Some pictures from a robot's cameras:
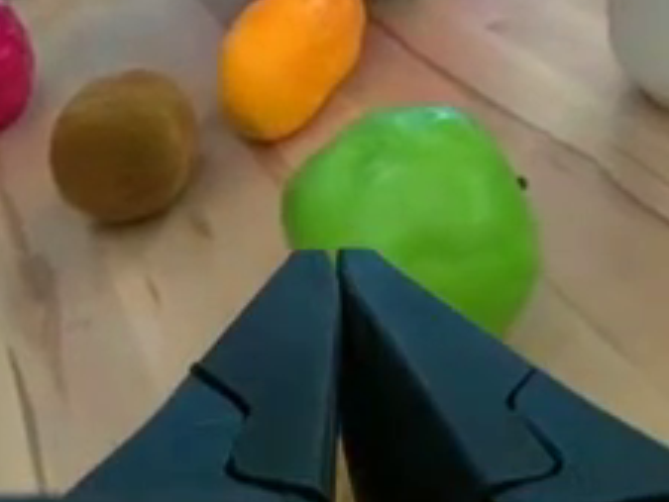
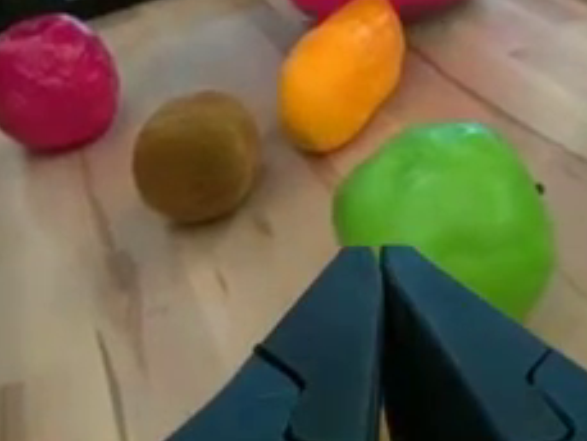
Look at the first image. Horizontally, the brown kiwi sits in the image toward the left.
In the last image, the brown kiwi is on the left.
